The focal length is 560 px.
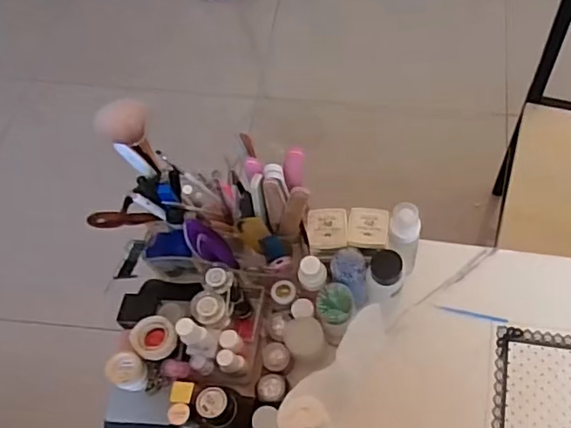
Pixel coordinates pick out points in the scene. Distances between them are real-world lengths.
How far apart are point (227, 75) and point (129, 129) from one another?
159.8 centimetres

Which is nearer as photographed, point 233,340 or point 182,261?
point 233,340

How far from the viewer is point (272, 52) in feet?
6.95

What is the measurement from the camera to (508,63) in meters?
1.71

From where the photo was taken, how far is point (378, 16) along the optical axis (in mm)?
2247

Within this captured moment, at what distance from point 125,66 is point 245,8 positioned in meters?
0.51

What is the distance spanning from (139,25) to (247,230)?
179.9 cm

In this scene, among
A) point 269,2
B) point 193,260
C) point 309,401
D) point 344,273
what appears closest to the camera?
point 309,401

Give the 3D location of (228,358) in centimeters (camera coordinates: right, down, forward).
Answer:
(-5.8, 15.6, 61.2)

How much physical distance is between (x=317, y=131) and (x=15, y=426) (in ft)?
4.30

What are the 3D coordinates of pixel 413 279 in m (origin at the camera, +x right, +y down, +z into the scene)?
(0.167, 0.085, 0.707)

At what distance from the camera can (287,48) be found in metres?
2.11

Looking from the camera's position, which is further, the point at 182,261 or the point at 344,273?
the point at 182,261

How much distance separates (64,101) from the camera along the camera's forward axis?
227.1 cm

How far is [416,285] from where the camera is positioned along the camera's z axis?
2.308ft

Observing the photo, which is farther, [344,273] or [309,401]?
[344,273]

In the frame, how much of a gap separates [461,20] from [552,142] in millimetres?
1274

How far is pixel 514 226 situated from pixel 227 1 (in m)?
1.43

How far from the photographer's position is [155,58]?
2256 mm

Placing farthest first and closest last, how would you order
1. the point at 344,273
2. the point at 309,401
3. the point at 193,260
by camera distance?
the point at 193,260 > the point at 344,273 > the point at 309,401

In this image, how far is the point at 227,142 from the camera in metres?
2.29

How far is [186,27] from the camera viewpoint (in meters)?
2.19

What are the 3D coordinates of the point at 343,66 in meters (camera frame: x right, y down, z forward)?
(0.232, -0.555, 2.174)
